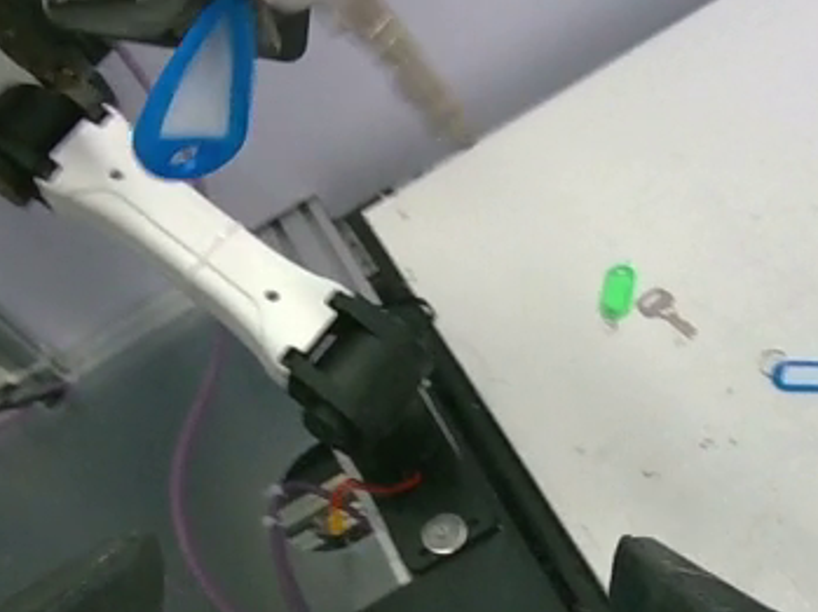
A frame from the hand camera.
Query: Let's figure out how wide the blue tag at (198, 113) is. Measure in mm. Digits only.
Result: 15
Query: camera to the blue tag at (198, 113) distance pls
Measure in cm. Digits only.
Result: 16.0
